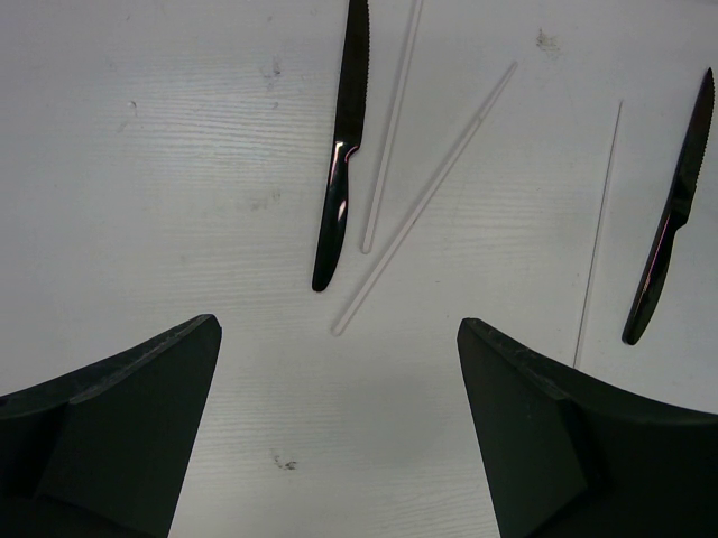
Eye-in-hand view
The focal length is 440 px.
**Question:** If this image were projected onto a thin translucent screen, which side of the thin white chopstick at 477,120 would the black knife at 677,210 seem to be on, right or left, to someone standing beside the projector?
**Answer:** right

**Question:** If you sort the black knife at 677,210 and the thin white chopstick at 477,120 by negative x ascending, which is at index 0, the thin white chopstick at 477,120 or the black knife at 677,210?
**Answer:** the black knife

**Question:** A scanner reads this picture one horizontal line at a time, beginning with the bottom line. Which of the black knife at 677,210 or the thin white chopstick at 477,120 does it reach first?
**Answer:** the black knife

